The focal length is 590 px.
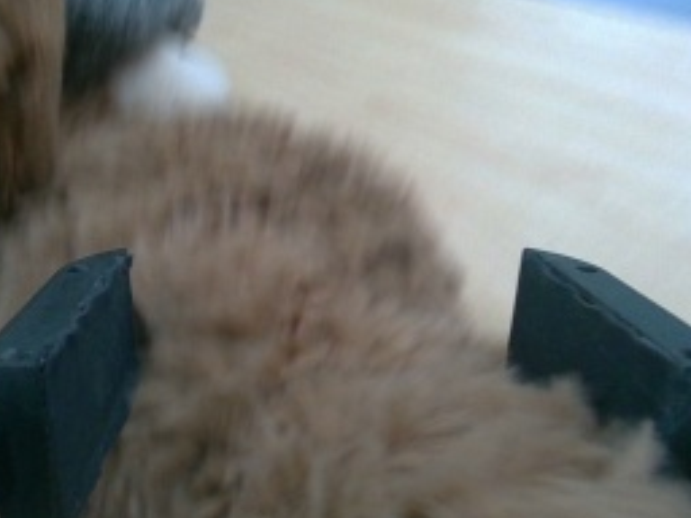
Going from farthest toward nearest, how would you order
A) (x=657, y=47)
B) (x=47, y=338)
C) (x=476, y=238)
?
(x=657, y=47)
(x=476, y=238)
(x=47, y=338)

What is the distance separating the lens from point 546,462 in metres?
0.073

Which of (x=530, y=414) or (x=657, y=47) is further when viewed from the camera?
(x=657, y=47)

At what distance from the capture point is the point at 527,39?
1.444ft

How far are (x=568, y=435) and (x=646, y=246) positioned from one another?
0.783ft

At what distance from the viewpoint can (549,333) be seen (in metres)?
0.093

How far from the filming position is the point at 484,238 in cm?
29.0

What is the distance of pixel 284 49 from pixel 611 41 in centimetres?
23.2

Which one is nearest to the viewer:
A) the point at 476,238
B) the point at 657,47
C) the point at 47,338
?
the point at 47,338

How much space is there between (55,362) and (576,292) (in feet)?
0.231

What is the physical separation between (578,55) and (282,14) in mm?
235

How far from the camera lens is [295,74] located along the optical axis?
1.365ft

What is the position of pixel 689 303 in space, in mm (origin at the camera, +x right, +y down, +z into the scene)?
(141, 18, 262)

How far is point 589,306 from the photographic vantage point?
0.085 metres

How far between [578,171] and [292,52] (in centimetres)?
22.6

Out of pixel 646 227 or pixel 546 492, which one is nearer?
pixel 546 492

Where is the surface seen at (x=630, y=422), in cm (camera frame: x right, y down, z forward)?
(3.5, 2.0, 7.7)

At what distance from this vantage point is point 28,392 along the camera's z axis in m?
0.061

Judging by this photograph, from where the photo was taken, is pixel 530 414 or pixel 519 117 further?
pixel 519 117

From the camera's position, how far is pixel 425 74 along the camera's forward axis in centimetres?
40.8

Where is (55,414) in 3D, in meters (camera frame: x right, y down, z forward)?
(-0.033, 0.018, 0.063)

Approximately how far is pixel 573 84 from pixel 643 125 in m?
0.055

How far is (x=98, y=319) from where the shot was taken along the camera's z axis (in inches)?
2.98
